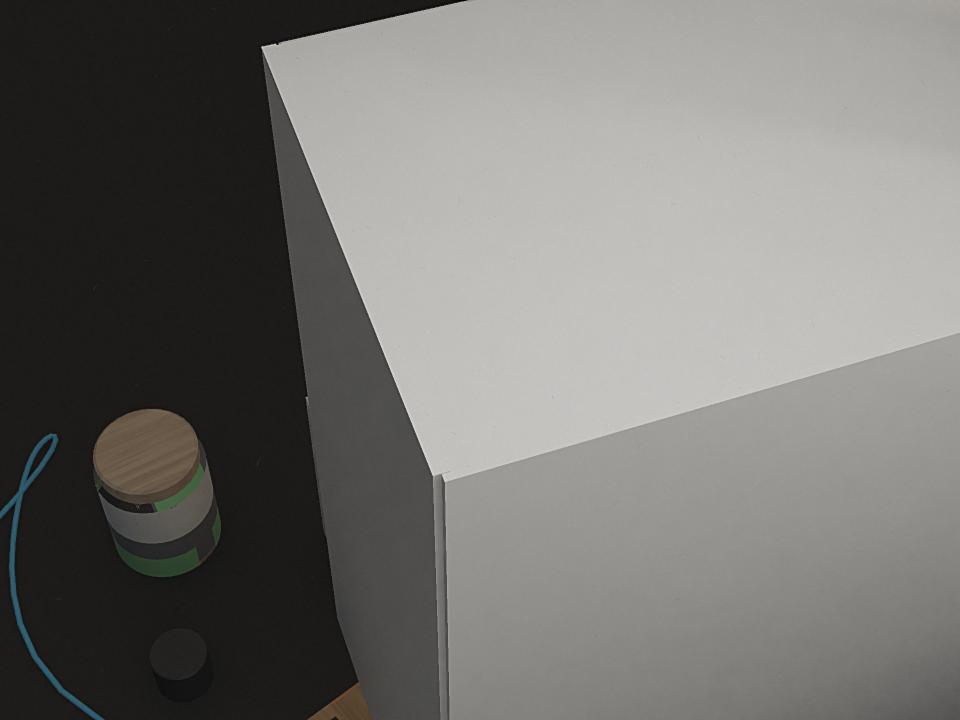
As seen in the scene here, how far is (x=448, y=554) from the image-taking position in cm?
60.4

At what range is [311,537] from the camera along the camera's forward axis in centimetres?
115.1

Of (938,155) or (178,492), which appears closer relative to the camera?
(938,155)

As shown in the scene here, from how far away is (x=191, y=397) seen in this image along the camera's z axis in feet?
4.027

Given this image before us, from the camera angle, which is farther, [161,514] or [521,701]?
[161,514]

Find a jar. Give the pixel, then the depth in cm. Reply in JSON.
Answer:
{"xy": [156, 492], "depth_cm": 104.7}

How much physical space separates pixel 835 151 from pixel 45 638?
26.88 inches

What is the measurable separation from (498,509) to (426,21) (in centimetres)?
24.3

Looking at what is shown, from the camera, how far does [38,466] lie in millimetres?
1183

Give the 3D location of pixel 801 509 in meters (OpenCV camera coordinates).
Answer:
(0.136, 0.063, 0.676)

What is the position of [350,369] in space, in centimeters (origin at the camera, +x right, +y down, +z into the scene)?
(-5.7, 0.4, 70.2)

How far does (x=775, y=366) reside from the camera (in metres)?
0.597

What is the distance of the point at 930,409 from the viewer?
647 millimetres

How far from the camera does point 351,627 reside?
1027mm

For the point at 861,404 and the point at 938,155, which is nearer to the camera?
the point at 861,404

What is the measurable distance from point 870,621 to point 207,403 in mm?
595

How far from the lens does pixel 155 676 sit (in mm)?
1056

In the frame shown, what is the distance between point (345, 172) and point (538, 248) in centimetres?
8.9
